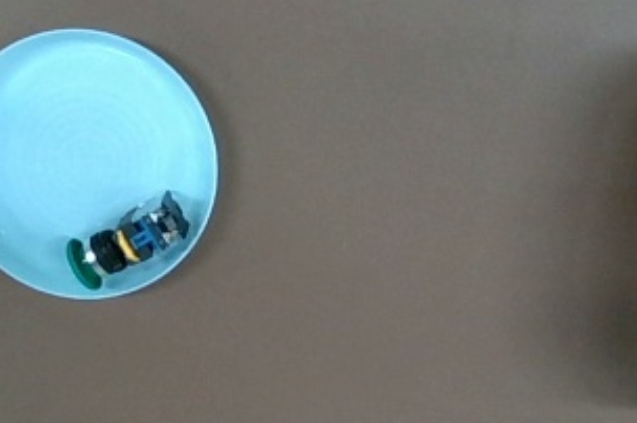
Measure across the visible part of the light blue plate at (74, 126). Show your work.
Actual size ≈ 18.3 cm
Opposite edges: (81, 30), (81, 298)
Size in the image = 298 − 30 = 268 px
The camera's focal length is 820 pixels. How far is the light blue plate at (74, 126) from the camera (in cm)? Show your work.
Distance = focal length × actual size ÷ size in the image = 820 × 18.3 ÷ 268 = 56.0 cm
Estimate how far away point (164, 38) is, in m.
0.544
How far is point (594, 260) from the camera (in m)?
0.560
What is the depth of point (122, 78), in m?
0.548
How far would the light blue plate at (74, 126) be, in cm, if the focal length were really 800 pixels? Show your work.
Distance = focal length × actual size ÷ size in the image = 800 × 18.3 ÷ 268 = 54.6 cm
